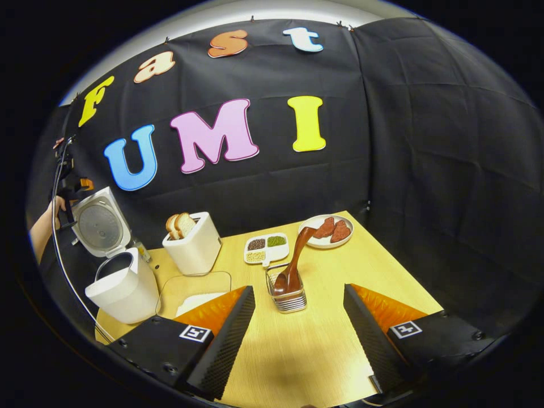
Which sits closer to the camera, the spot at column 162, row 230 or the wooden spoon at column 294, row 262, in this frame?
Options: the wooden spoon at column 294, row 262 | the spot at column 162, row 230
the wooden spoon at column 294, row 262
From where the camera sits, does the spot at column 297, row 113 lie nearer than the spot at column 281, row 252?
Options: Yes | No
No
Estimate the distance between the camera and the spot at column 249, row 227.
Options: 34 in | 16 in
34 in
